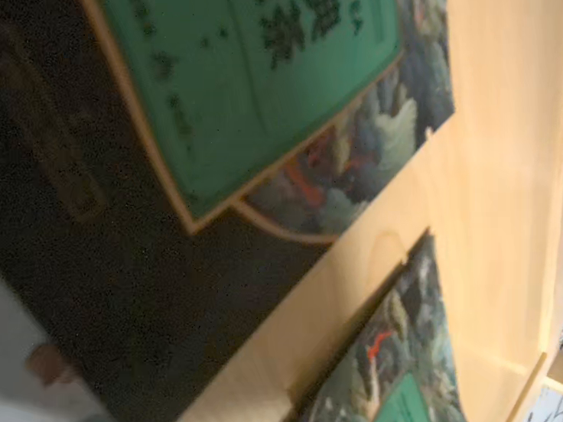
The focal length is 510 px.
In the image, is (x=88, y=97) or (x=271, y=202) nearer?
(x=88, y=97)

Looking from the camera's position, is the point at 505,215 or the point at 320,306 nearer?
the point at 320,306

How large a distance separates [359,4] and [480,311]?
0.397ft

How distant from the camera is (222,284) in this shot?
0.245ft

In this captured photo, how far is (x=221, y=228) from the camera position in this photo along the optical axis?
0.236 ft

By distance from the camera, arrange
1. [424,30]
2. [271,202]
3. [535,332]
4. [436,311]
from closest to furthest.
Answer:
[271,202], [424,30], [436,311], [535,332]

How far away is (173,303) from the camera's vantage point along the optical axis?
0.07 m

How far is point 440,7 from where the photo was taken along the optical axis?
0.334 feet

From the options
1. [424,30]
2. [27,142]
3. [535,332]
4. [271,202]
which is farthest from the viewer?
[535,332]

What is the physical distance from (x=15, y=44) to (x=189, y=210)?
1.02 inches

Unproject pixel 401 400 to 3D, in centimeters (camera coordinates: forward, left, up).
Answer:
(12.8, -3.1, -4.6)

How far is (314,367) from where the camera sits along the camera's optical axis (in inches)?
4.13

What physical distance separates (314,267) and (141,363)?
3.8 cm

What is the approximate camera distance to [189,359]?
0.07 m

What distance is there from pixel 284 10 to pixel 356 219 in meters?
0.04

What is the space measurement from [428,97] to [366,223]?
2.7cm

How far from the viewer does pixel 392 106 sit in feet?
0.31

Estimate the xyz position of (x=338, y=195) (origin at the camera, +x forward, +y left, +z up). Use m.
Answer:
(0.090, -0.010, 0.002)

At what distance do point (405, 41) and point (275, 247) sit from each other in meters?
0.04

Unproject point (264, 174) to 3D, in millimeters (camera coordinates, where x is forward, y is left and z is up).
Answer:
(75, 2, 5)

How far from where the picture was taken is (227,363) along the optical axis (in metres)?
0.08

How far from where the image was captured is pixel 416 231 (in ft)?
0.40

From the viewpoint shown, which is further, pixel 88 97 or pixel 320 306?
pixel 320 306
